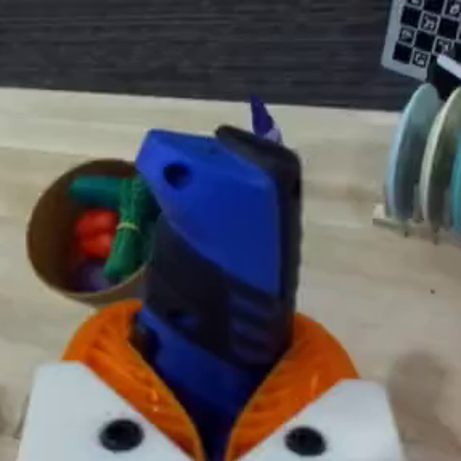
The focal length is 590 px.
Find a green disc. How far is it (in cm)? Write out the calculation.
Pixel: (423, 106)
Edge pixels: (393, 215), (425, 84)
Span in pixels = sqrt((425 - 393)^2 + (215 - 84)^2) = 135 px
True span ≈ 10.4 cm
Depth = focal length * true span / span in pixels = 590 * 10.4 / 135 = 45.5 cm
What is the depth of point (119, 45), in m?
1.99
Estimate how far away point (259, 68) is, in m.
1.79
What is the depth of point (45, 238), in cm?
55.8
